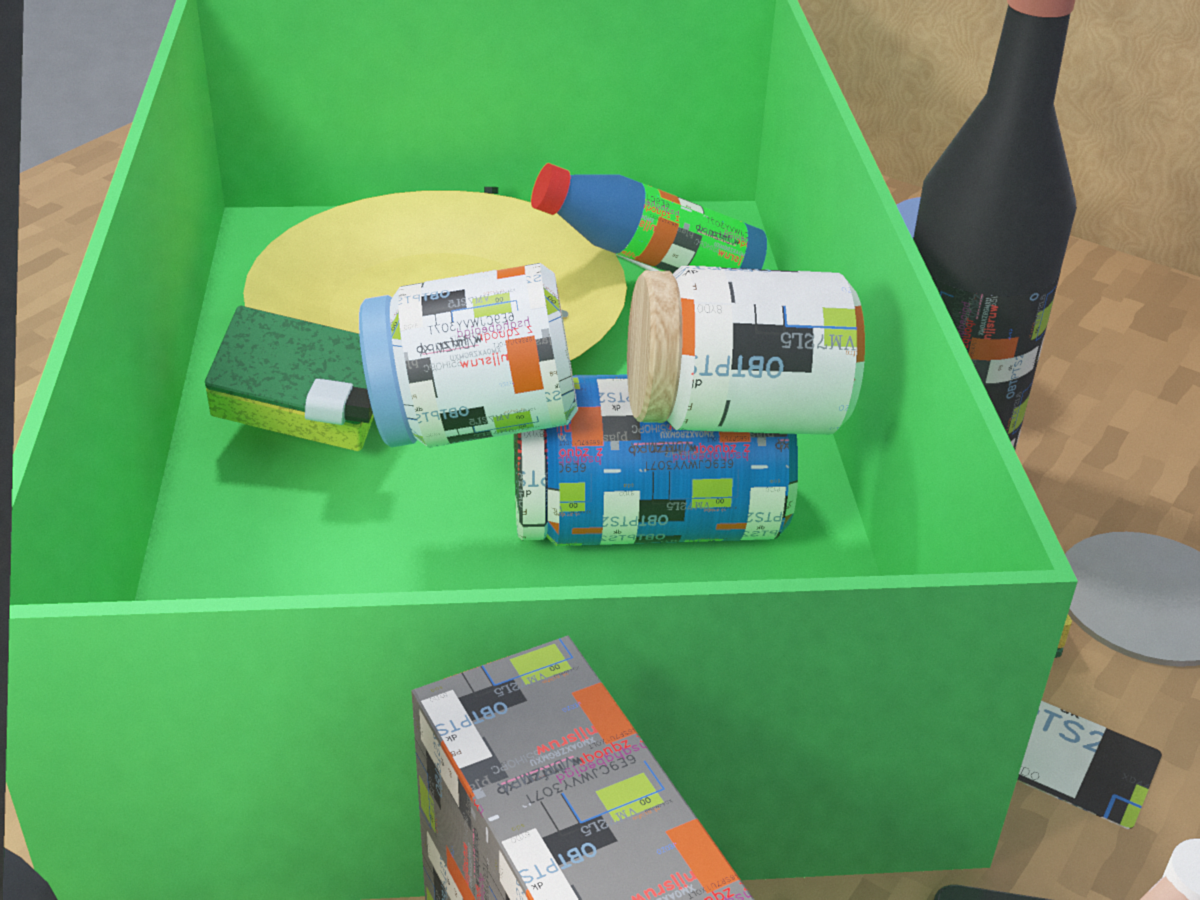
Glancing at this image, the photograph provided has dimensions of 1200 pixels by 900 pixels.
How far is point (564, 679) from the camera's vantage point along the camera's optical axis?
1.697 feet

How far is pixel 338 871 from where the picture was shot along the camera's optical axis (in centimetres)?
62.5

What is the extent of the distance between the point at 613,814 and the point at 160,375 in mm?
479

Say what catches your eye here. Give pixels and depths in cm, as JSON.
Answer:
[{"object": "card", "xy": [1088, 765], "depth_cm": 70.7}]

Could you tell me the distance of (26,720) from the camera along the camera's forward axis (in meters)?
0.556

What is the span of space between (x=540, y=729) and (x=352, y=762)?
11.8cm

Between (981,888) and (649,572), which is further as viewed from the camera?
(649,572)

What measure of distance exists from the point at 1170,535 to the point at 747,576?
0.798ft

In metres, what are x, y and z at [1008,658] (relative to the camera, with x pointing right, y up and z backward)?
(0.156, -0.080, -0.579)

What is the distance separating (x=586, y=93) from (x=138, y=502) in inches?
17.82

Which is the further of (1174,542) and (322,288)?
(322,288)

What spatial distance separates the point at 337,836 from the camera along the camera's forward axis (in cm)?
61.1

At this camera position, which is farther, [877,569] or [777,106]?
[777,106]

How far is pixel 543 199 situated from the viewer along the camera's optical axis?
3.094 feet

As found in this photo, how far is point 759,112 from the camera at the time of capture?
3.544 feet

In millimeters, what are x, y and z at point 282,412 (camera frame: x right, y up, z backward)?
(-174, 21, -831)

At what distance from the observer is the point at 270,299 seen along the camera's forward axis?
95.8 centimetres

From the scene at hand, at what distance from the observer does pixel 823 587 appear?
550 mm
